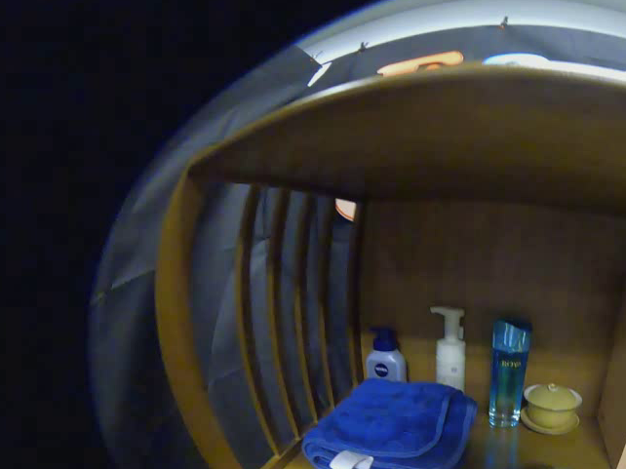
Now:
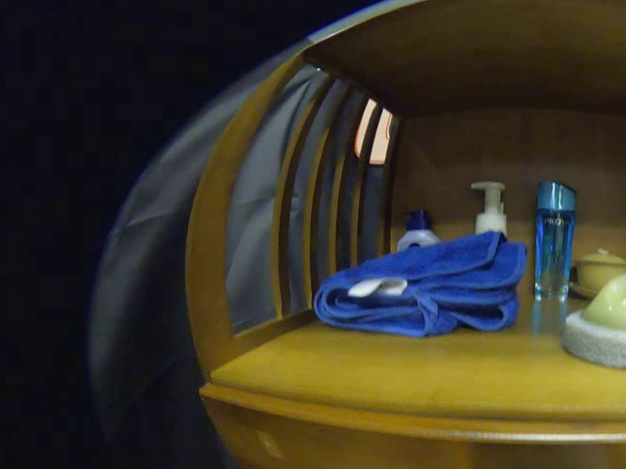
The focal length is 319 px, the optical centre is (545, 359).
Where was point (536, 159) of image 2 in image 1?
[499, 271]
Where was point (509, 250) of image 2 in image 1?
[457, 416]
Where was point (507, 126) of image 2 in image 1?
[473, 232]
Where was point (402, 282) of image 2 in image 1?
[368, 459]
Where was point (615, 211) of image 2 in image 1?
[574, 336]
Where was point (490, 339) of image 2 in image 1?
out of view
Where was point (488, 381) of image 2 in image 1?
out of view
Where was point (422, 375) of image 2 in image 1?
out of view
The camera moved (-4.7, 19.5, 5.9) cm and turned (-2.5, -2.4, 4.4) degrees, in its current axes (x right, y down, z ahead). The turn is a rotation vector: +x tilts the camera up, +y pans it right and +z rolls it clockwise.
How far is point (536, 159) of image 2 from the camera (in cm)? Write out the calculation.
In image 1: (499, 271)
Lens distortion: too large to triangulate
Depth ≈ 40.0 cm
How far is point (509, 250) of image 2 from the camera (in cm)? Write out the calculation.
In image 1: (457, 416)
Lens distortion: too large to triangulate
Depth ≈ 31.9 cm
